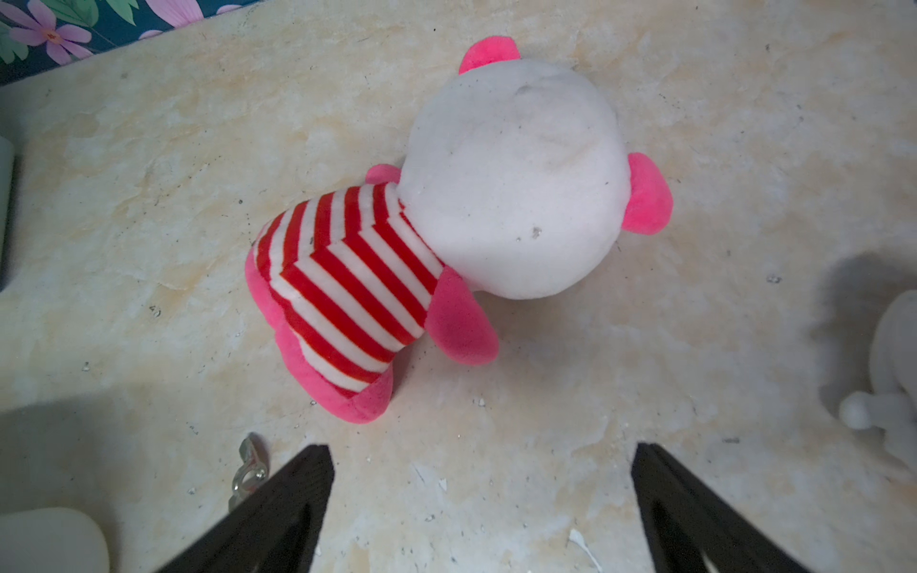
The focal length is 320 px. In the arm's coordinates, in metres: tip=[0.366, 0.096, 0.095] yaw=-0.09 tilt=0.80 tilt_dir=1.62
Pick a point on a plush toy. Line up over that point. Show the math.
Plush toy: pixel (447, 224)
Going straight down, the gripper lands at: (494, 433)
Gap right in the picture ≈ -0.012 m
Gap up in the picture ≈ 0.081 m
Picture right, in the arm's axes = (cos(yaw), sin(yaw)) = (cos(-0.09), sin(-0.09)) = (0.996, -0.090)
Picture up, in the arm's axes = (-sin(yaw), cos(yaw)) = (0.090, 0.996)
Move = gap right · picture right + gap up · picture up = -0.012 · (0.996, -0.090) + 0.081 · (0.090, 0.996) = (-0.005, 0.082) m
New position = tip + move = (0.366, 0.096) + (-0.005, 0.082) = (0.361, 0.178) m
Distance to move = √((-0.005)² + 0.082²) = 0.082 m
Lined up before moving (within 0.02 m)? 0.082 ≥ 0.02, so no
